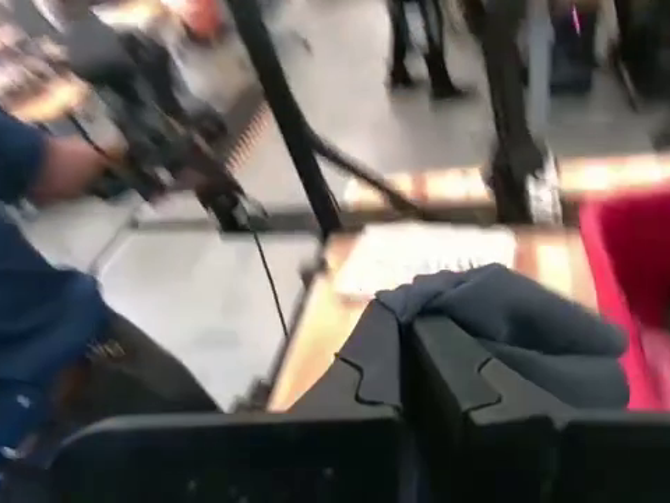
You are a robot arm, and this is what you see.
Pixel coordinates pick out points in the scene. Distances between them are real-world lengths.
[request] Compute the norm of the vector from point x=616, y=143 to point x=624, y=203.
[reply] 198.5 cm
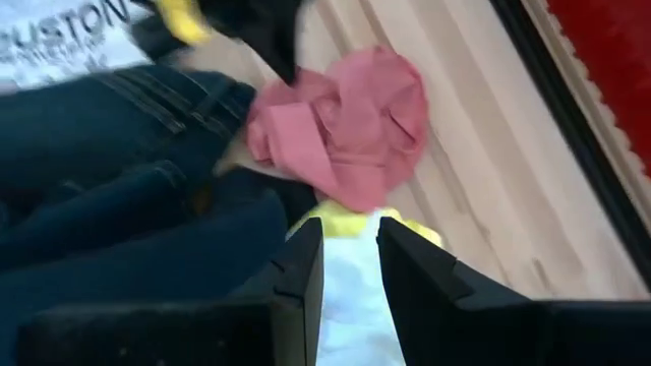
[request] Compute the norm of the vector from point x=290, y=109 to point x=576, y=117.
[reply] 33.3 cm
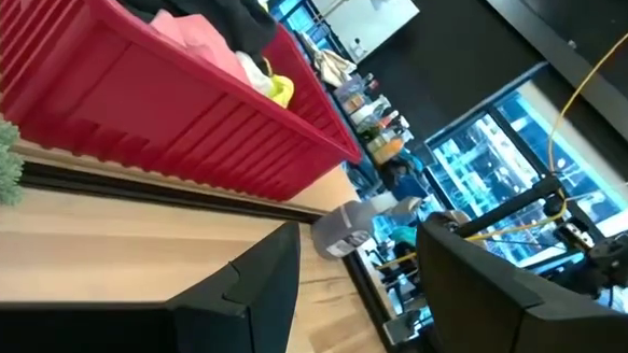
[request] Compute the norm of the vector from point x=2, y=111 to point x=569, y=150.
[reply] 388.8 cm
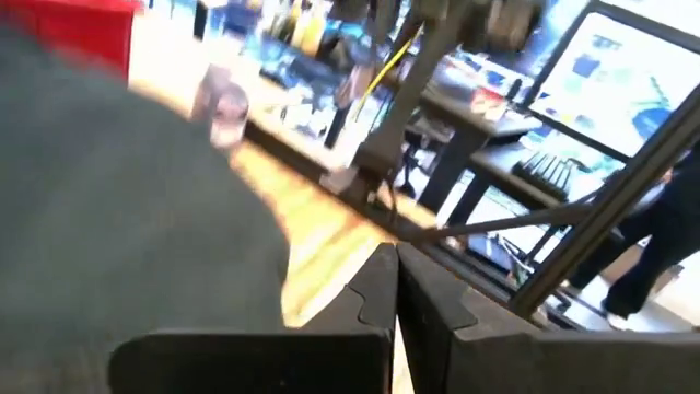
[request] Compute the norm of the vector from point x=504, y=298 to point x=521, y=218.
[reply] 17.9 cm
